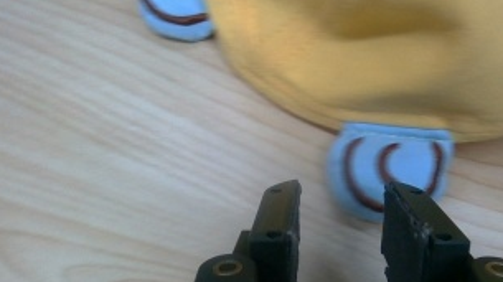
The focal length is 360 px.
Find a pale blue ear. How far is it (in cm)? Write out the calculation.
Position in the image: (173, 17)
Opposite edges: (144, 19), (206, 19)
Size in pixels = 206 - 144 = 62 px
Real size ~ 2.9 cm
Depth = focal length * real size / size in pixels = 360 * 2.9 / 62 = 16.8 cm
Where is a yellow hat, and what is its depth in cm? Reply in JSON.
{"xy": [441, 50], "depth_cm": 12.2}
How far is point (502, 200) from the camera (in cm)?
14.8
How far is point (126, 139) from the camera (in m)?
0.142
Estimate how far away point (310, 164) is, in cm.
14.6
